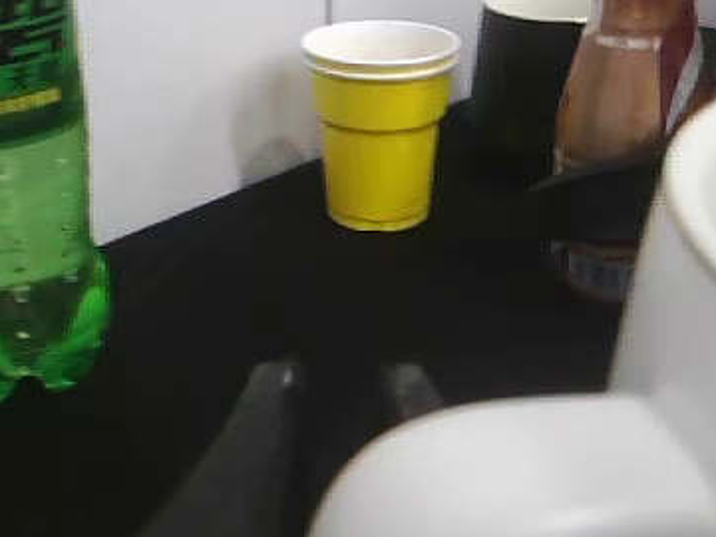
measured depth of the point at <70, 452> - 302 millimeters
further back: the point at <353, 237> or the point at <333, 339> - the point at <353, 237>
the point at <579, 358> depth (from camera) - 351 millimeters
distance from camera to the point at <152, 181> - 440 millimeters
